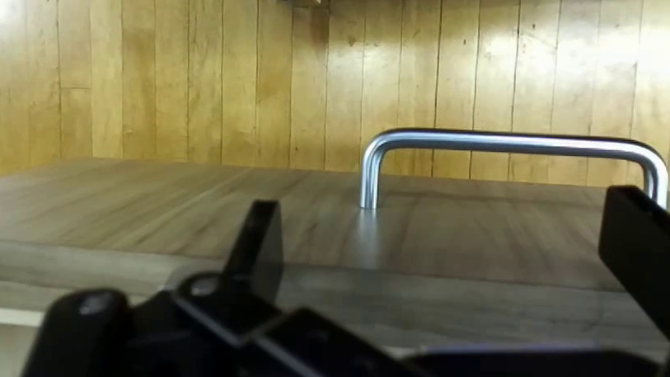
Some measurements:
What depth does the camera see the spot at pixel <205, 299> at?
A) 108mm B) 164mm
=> A
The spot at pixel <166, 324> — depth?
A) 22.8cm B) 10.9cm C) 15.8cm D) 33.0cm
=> B
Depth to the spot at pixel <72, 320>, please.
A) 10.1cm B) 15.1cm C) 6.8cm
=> A
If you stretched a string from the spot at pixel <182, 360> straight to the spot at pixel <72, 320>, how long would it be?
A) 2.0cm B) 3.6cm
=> A
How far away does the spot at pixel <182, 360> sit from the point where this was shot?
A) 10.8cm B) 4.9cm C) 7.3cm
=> A
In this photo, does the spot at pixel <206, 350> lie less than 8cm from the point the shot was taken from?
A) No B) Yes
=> A
